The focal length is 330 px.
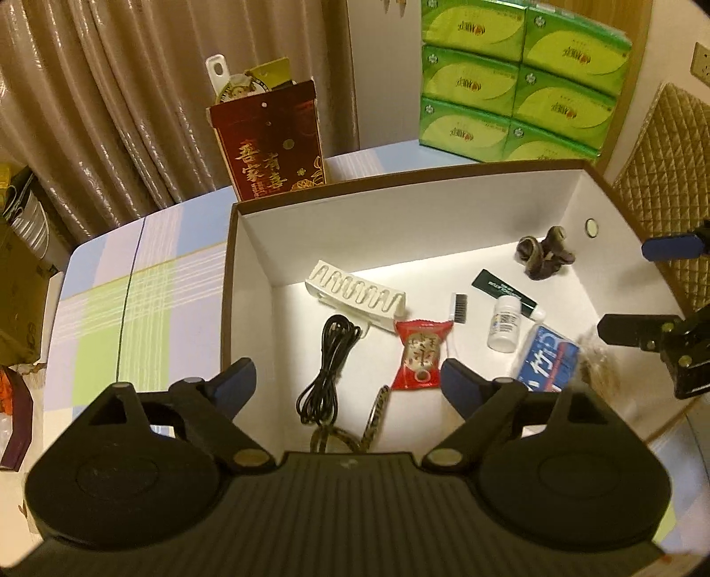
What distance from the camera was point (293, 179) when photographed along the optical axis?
0.349m

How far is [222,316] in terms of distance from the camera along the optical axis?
191 millimetres

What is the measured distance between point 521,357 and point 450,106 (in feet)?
1.119

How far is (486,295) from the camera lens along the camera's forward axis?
313 millimetres

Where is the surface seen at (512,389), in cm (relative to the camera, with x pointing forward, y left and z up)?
(8.9, -5.0, -3.2)

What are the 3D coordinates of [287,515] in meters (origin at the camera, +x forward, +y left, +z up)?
(0.045, 0.010, -0.039)

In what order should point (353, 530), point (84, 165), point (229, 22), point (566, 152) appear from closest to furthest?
point (353, 530)
point (566, 152)
point (229, 22)
point (84, 165)

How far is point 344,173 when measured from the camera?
445 millimetres

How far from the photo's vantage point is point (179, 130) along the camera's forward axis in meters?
1.056

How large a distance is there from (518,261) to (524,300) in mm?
60

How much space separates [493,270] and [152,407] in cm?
32.9

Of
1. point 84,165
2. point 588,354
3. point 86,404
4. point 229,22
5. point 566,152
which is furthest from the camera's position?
point 84,165

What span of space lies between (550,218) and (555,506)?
13.93 inches

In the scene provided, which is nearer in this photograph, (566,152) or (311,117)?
(311,117)

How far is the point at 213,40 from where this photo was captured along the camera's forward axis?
0.864 metres

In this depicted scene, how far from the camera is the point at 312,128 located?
31.2 centimetres

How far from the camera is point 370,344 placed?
296 mm

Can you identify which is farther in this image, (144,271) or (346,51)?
(346,51)

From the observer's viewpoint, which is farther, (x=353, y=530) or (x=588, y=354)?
(x=588, y=354)

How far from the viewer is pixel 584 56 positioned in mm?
239

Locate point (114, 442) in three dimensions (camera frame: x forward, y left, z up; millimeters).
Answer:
(54, 53, -36)

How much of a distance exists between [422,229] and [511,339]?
0.130 metres

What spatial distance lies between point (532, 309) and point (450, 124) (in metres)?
0.286
